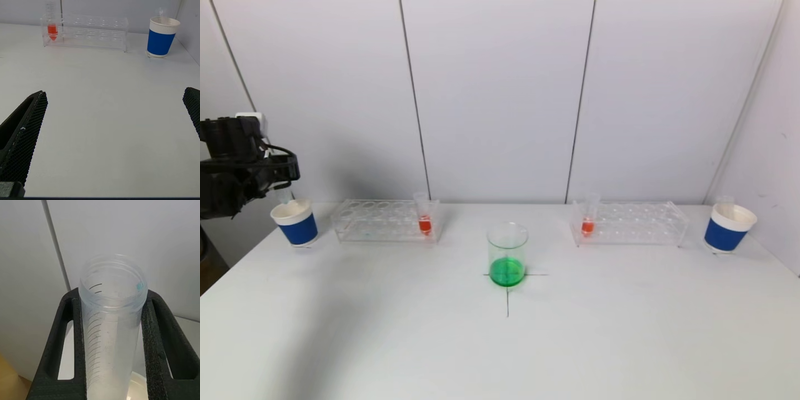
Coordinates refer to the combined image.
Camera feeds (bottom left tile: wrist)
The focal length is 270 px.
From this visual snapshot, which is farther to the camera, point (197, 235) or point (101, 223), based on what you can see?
point (101, 223)

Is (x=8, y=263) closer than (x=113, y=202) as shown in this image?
No

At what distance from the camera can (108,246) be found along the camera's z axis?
1.020 feet

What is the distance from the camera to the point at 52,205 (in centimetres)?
29.3

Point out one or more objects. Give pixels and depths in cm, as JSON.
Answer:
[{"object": "empty tube", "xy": [110, 341], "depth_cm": 12.6}]

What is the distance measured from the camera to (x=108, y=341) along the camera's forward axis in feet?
0.414

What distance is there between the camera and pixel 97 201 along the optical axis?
0.880 ft

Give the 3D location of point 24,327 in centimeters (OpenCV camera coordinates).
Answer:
(-19.0, 6.8, 66.2)

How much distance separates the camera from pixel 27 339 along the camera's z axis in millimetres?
727

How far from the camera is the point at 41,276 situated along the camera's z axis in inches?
17.19

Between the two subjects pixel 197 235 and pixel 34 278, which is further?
pixel 34 278

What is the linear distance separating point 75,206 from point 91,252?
65mm

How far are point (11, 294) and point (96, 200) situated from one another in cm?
34.6

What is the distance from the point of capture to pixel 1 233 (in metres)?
0.385

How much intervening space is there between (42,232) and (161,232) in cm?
15.4

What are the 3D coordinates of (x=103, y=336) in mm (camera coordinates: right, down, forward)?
(1, 17, 124)

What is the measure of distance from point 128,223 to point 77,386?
0.226 m

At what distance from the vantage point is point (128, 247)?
29.8cm
